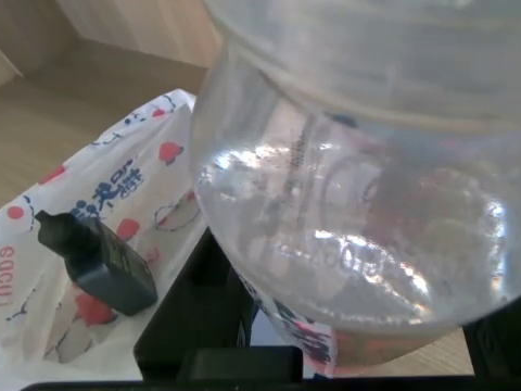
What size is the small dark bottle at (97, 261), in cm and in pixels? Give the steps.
Real span ≈ 13.0 cm
Opposite edges: (40, 211), (148, 306)
Span in the image = √((148 − 40)² + (306 − 211)²) = 144 px
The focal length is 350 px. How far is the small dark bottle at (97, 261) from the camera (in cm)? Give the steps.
Distance = focal length × real span ÷ span in the image = 350 × 13.0 ÷ 144 = 31.6 cm
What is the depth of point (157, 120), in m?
0.371
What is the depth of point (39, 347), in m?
0.326
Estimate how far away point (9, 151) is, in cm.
54.7
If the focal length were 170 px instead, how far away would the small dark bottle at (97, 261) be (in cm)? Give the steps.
Distance = focal length × real span ÷ span in the image = 170 × 13.0 ÷ 144 = 15.3 cm
